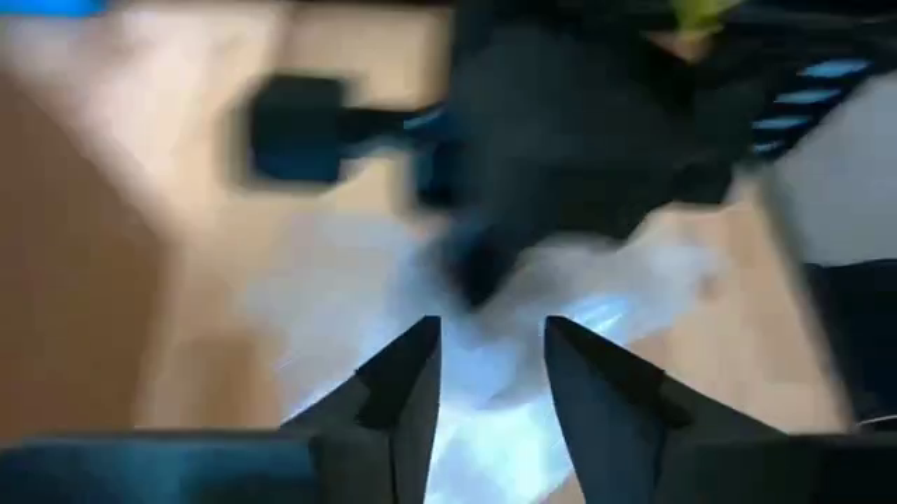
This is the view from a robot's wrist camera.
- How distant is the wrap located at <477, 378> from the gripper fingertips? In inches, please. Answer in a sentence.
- From the end effector fingertips to the wrap located at <477, 378> it is 7.7 inches.
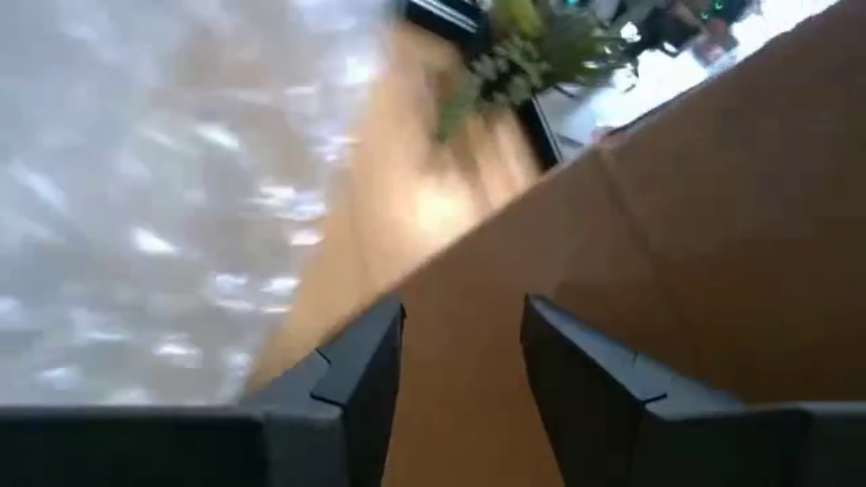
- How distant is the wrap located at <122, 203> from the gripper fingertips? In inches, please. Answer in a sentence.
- From the end effector fingertips to the wrap located at <122, 203> it is 6.3 inches.
